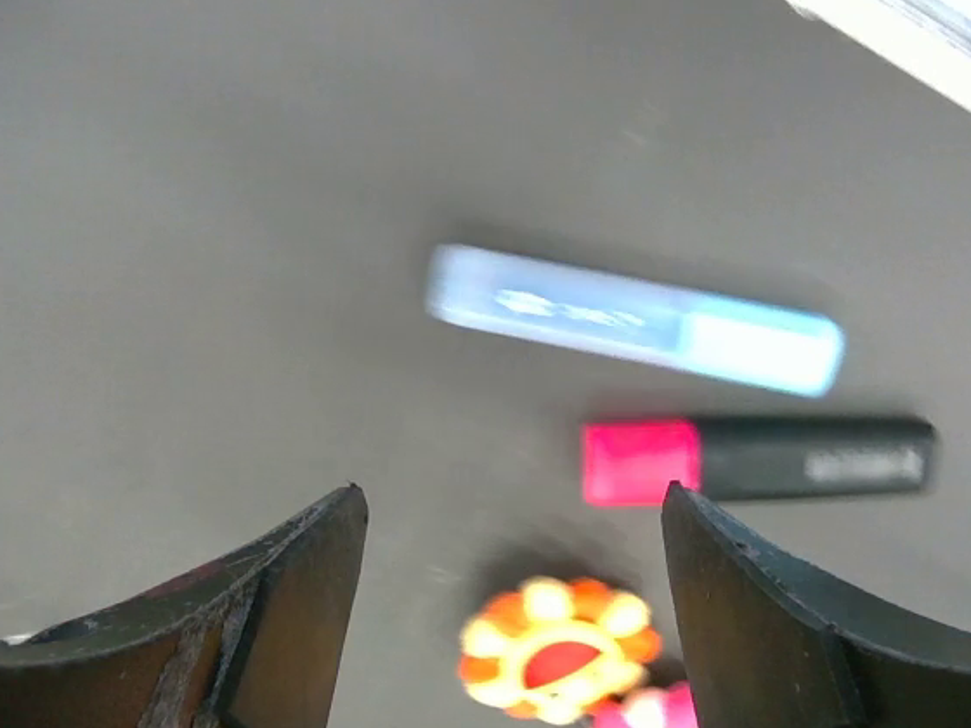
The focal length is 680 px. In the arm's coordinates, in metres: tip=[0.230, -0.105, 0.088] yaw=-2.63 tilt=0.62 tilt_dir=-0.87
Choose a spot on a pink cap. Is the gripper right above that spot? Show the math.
Pink cap: at (632, 458)
Spot straight below the gripper: (546, 410)
Error right in the picture ≈ 0.028 m
Error up in the picture ≈ -0.011 m
Picture right, in the arm's axes = (cos(yaw), sin(yaw)) = (cos(-2.63), sin(-2.63)) = (-0.872, -0.490)
Picture up, in the arm's axes = (-sin(yaw), cos(yaw)) = (0.490, -0.872)
Move = error right × picture right + error up × picture up = 0.028 × (-0.872, -0.490) + (-0.011) × (0.490, -0.872) = (-0.030, -0.004) m
New position = tip + move = (0.230, -0.105) + (-0.030, -0.004) = (0.200, -0.109) m
Length of the move = √((-0.030)² + (-0.004)²) = 0.030 m
Lined up (within 0.02 m)? 0.030 ≥ 0.02, so no
